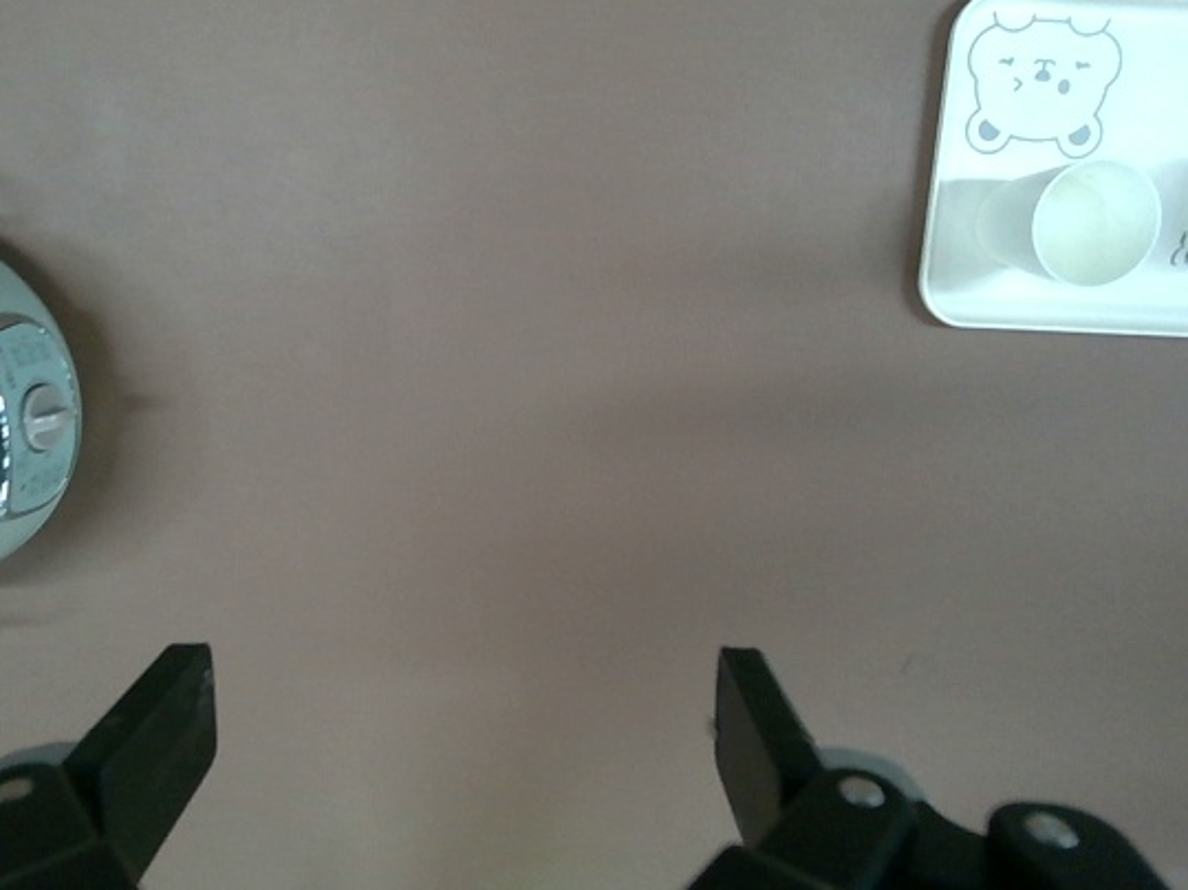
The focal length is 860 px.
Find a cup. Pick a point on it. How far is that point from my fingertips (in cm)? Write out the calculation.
Where the fingertips would meet: at (464, 693), depth ≈ 16.4 cm
Cup: at (1076, 223), depth ≈ 52.5 cm
Forward = object depth − fingertip depth = 52.5 − 16.4 = 36.1 cm
Right of the fingertips ≈ 35.6 cm
Down from the fingertips ≈ -15.4 cm
Distance = √(forward² + right² + down²) = √(36.1² + 35.6² + (-15.4)²) = 53.0 cm
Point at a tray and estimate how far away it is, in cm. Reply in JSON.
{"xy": [1063, 80], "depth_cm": 56.4}
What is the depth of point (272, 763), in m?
0.65
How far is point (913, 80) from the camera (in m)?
0.56
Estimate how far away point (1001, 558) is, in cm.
62.5
